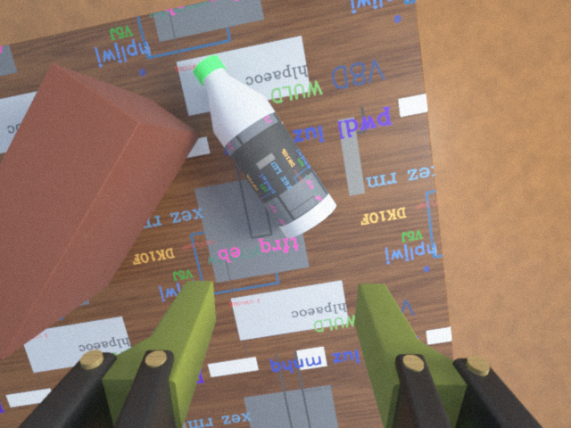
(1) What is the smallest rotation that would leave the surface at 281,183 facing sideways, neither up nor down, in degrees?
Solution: 88 deg
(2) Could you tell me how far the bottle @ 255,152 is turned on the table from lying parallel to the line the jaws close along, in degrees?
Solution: 55 deg
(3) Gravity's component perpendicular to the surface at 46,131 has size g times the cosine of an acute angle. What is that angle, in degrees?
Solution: 0 deg
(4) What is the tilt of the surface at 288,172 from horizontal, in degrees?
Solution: 19 deg
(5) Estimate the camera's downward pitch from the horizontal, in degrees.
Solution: 79 deg
